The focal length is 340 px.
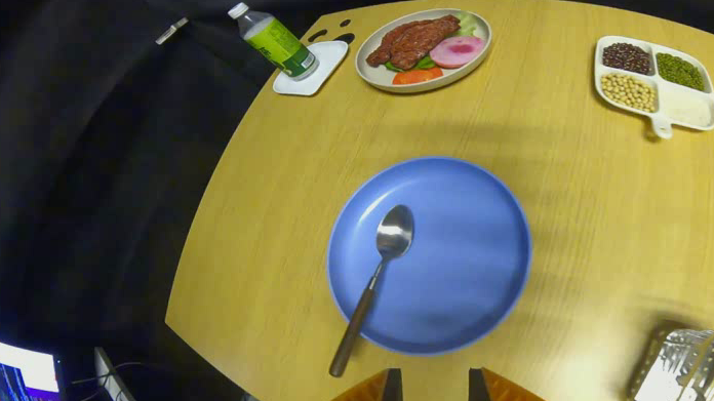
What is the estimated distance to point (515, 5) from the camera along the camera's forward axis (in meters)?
0.440

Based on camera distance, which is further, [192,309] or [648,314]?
[192,309]

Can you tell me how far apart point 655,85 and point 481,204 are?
0.282 m

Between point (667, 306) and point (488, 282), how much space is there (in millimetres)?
175

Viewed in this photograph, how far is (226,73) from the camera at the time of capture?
3.015 ft

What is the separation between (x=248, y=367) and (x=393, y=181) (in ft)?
1.091

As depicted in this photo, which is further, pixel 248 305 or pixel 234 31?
pixel 234 31

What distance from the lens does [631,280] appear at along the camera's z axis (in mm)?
214

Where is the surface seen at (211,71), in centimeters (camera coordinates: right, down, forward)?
(-45.8, -45.1, 88.1)

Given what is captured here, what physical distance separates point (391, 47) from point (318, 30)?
0.304 metres

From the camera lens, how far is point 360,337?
0.322m

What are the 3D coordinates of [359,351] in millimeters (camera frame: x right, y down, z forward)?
(-4, 177, 317)

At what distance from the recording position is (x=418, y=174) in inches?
13.92

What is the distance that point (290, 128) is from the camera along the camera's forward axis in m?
0.528

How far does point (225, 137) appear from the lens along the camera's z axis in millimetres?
1002

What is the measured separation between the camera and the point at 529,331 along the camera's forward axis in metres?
0.243

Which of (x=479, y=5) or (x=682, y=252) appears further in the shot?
(x=479, y=5)
